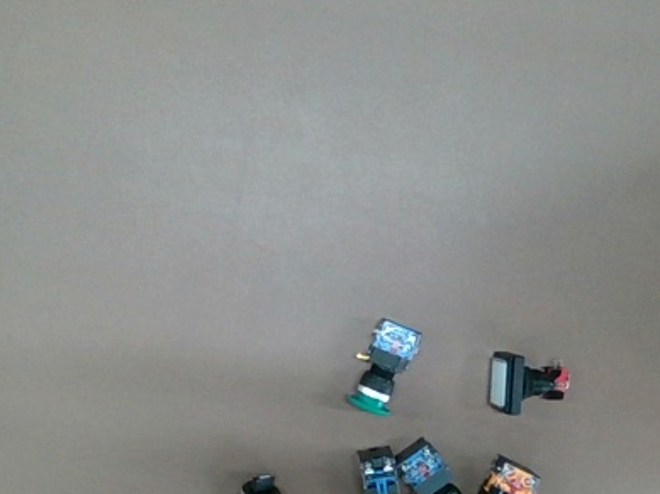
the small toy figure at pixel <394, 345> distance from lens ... 0.548 metres
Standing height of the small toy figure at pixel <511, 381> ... 0.031 metres
